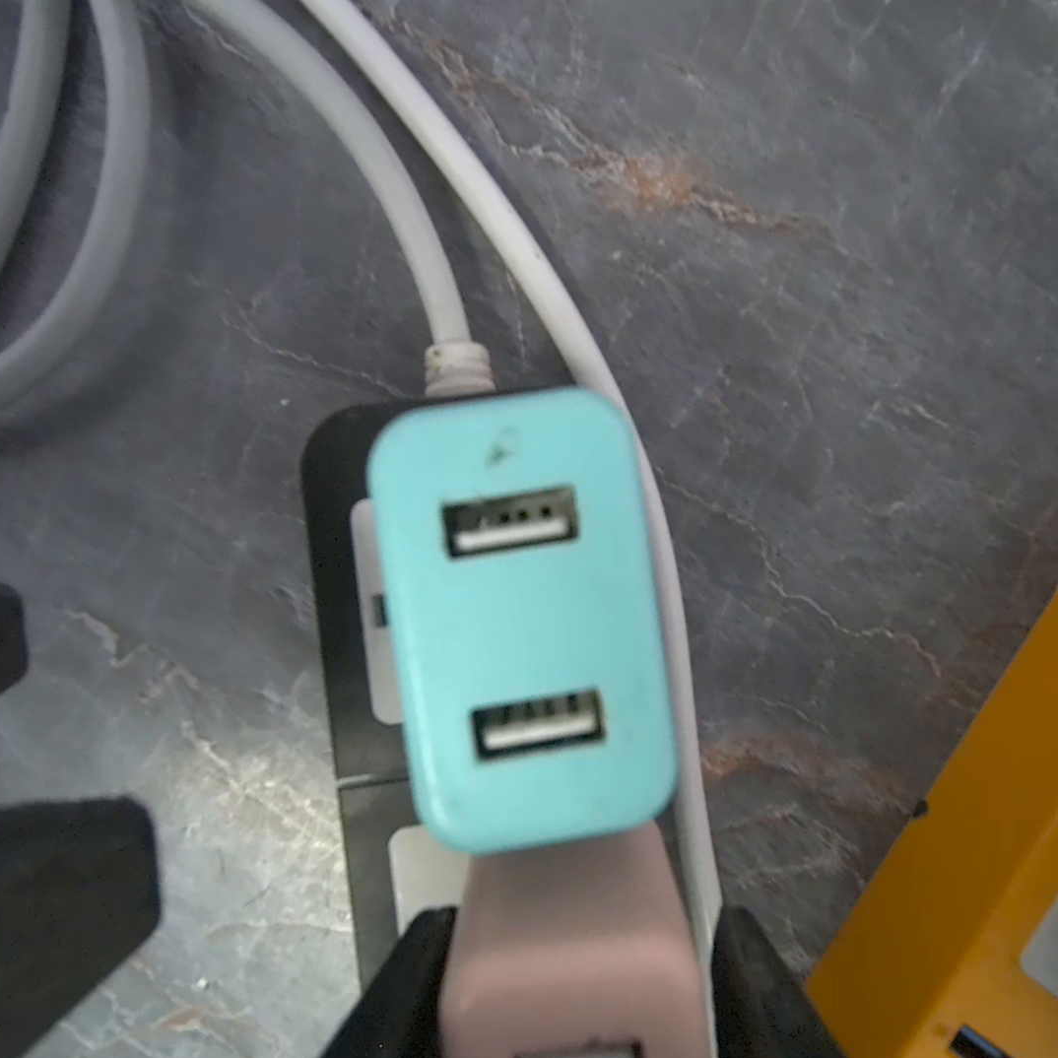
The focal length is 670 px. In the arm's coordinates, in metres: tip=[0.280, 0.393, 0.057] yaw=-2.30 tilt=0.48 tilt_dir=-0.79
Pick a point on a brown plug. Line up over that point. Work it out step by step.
Brown plug: pixel (571, 1023)
Where the gripper would land: (571, 949)
Gap right in the picture ≈ -0.001 m
Gap up in the picture ≈ 0.010 m (measured parallel to the ground, though from here the point appears below the landing spot)
Picture right, in the arm's axes = (cos(yaw), sin(yaw)) = (cos(-2.30), sin(-2.30)) = (-0.666, -0.746)
Picture up, in the arm's axes = (-sin(yaw), cos(yaw)) = (0.746, -0.666)
Move = gap right × picture right + gap up × picture up = -0.001 × (-0.666, -0.746) + 0.010 × (0.746, -0.666) = (0.008, -0.006) m
Target = tip + move = (0.280, 0.393) + (0.008, -0.006) = (0.288, 0.387) m
Length of the move = √(0.008² + (-0.006)²) = 0.010 m
Lined up before moving (within 0.02 m)? 0.010 < 0.02, so yes
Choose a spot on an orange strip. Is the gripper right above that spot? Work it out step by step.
Orange strip: pixel (1036, 737)
Where the gripper would land: (571, 949)
Gap right in the picture ≈ 0.088 m
Gap up in the picture ≈ 0.021 m
Picture right, in the arm's axes = (cos(yaw), sin(yaw)) = (cos(-2.30), sin(-2.30)) = (-0.666, -0.746)
Picture up, in the arm's axes = (-sin(yaw), cos(yaw)) = (0.746, -0.666)
Move = gap right × picture right + gap up × picture up = 0.088 × (-0.666, -0.746) + 0.021 × (0.746, -0.666) = (-0.043, -0.080) m
Target = tip + move = (0.280, 0.393) + (-0.043, -0.080) = (0.237, 0.313) m
Length of the move = √((-0.043)² + (-0.080)²) = 0.091 m
Lined up (within 0.02 m)? 0.091 ≥ 0.02, so no
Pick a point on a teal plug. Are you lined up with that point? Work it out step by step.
Teal plug: pixel (524, 624)
Where the gripper would land: (571, 949)
Gap right in the picture ≈ -0.005 m
Gap up in the picture ≈ 0.045 m
Picture right, in the arm's axes = (cos(yaw), sin(yaw)) = (cos(-2.30), sin(-2.30)) = (-0.666, -0.746)
Picture up, in the arm's axes = (-sin(yaw), cos(yaw)) = (0.746, -0.666)
Move = gap right × picture right + gap up × picture up = -0.005 × (-0.666, -0.746) + 0.045 × (0.746, -0.666) = (0.037, -0.026) m
Target = tip + move = (0.280, 0.393) + (0.037, -0.026) = (0.317, 0.367) m
Length of the move = √(0.037² + (-0.026)²) = 0.045 m
Lined up (within 0.02 m)? 0.045 ≥ 0.02, so no
